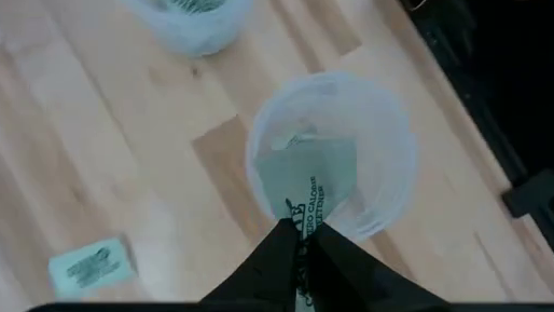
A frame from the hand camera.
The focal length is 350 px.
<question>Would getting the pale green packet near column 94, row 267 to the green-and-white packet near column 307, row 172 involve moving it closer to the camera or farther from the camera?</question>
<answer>closer</answer>
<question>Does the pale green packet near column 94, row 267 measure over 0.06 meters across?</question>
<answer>No</answer>
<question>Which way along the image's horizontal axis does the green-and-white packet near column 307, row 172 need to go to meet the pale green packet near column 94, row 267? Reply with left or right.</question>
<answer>left</answer>
